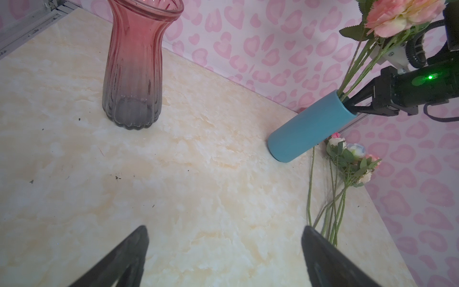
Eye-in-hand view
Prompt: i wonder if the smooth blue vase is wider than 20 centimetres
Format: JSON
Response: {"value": false}

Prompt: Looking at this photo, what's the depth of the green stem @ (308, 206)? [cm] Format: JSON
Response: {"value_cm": 44.6}

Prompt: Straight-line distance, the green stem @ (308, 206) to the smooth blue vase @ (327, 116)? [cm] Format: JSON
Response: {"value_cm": 23.7}

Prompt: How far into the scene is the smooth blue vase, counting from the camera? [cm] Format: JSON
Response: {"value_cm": 36.6}

